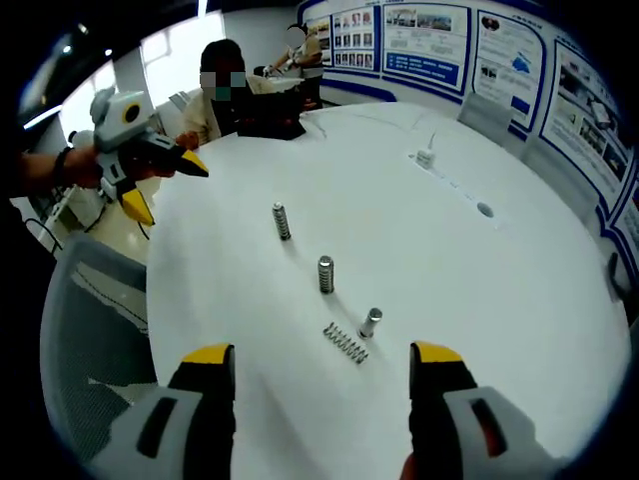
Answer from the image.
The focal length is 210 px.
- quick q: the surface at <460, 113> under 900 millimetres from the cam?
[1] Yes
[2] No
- 2
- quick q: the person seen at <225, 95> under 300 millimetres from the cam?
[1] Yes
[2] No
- 2
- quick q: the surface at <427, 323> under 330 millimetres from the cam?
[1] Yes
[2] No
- 1
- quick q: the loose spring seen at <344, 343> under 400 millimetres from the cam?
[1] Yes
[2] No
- 1
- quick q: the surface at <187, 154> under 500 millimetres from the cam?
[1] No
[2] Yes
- 2
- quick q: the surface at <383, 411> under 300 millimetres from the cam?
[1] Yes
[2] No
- 1
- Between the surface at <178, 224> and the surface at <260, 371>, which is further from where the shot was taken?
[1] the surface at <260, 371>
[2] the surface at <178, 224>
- 2
